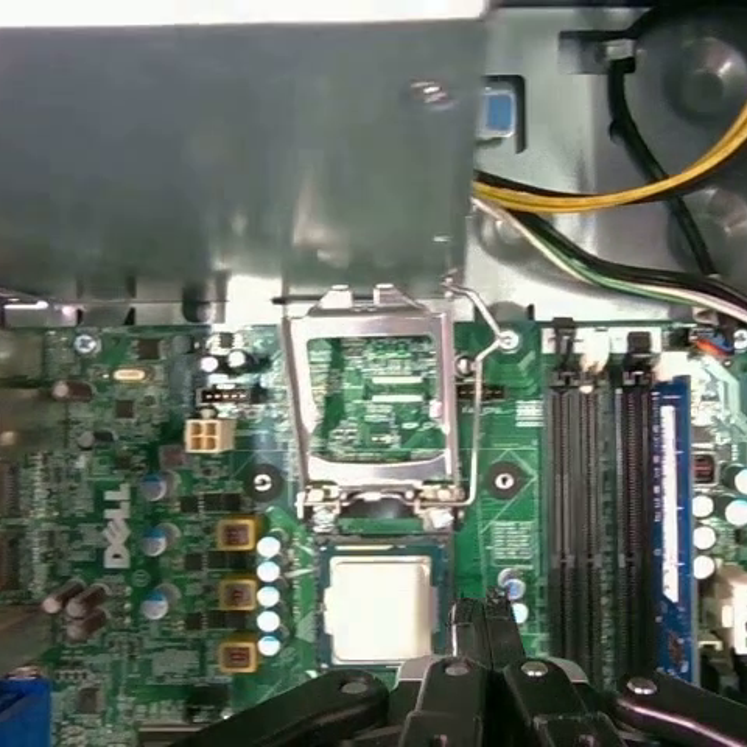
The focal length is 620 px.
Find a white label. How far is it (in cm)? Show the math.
Location: (117, 498)
Edge pixels: (116, 490), (116, 568)
Span in the image = 568 − 490 = 78 px
True span ≈ 2.4 cm
Depth = focal length × true span / span in the image = 620 × 2.4 / 78 = 19.1 cm
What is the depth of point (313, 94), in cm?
6.5
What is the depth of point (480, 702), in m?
0.095
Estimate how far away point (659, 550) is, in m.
0.179
